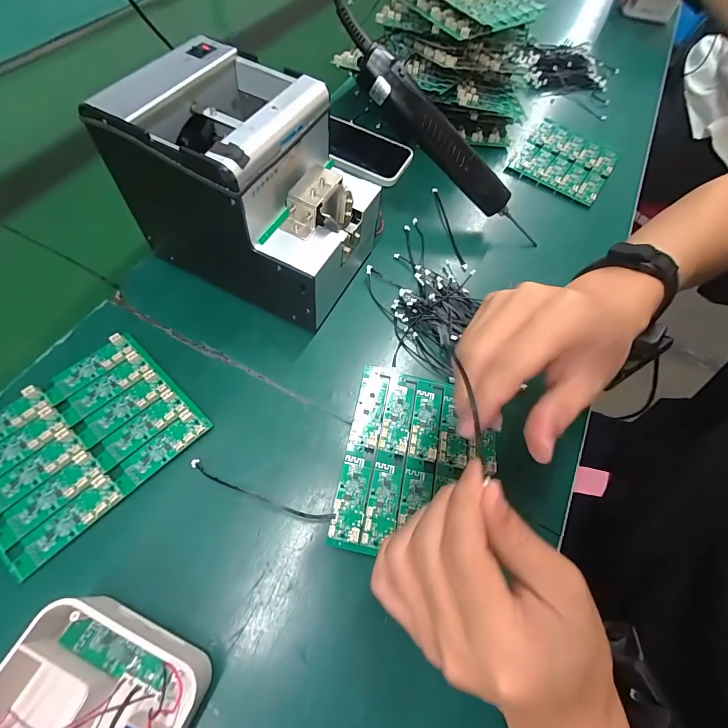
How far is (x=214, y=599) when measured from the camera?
255mm

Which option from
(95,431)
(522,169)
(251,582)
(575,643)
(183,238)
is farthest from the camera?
(522,169)

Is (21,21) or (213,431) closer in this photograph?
(213,431)

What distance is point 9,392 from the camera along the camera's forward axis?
0.299m

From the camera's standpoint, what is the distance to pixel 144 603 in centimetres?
24.8

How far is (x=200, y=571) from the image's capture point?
261mm

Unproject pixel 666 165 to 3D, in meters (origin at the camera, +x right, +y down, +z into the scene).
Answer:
(0.653, -0.430, 0.815)

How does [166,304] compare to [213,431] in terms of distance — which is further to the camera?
[166,304]

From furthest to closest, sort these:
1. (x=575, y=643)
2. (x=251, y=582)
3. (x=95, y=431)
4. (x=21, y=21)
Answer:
(x=21, y=21) → (x=95, y=431) → (x=251, y=582) → (x=575, y=643)

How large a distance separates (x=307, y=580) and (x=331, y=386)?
150 millimetres

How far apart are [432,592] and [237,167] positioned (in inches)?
10.48

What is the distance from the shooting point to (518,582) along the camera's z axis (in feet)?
0.587

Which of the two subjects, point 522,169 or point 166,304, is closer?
point 166,304

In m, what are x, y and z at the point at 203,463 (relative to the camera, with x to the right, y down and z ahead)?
(-0.124, 0.077, 0.291)

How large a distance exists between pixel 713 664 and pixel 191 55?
57.7 cm

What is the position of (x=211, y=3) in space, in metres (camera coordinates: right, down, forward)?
(-0.286, -0.677, 0.708)

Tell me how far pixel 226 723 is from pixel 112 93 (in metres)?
0.413

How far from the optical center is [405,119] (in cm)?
38.1

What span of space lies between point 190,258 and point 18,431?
0.194 meters

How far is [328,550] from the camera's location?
272 mm

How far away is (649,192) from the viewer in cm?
85.2

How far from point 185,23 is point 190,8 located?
34 mm

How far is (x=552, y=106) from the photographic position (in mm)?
580
